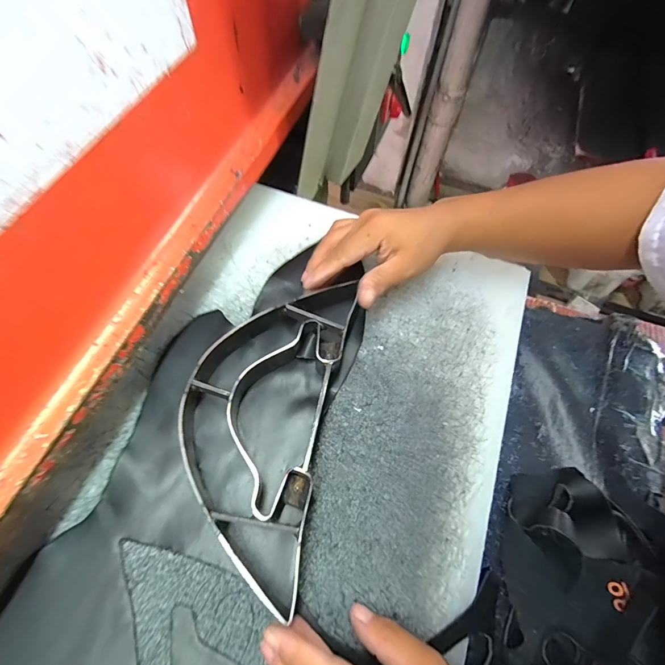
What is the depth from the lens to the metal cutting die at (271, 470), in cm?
30.6
